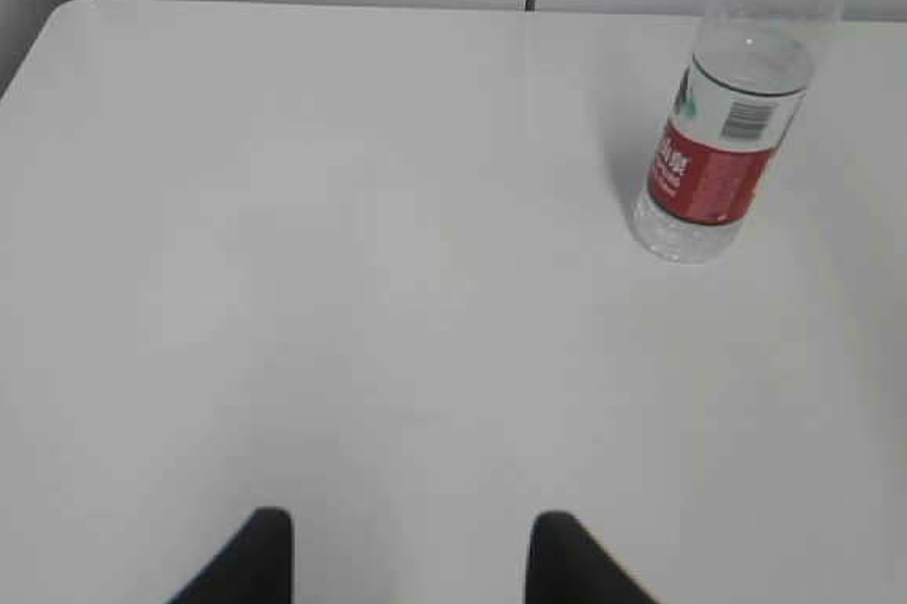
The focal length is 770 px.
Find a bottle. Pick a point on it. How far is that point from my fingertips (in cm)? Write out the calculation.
Where the fingertips would meet: at (417, 545), depth ≈ 12.0 cm
Bottle: at (761, 37), depth ≈ 36.5 cm
Forward = object depth - fingertip depth = 36.5 - 12.0 = 24.5 cm
Right of the fingertips ≈ 16.5 cm
Down from the fingertips ≈ -17.3 cm
Straight-line distance = √(forward² + right² + down²) = √(24.5² + 16.5² + (-17.3)²) = 34.2 cm
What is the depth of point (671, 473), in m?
0.376
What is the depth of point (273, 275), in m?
0.459
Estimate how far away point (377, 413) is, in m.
0.396
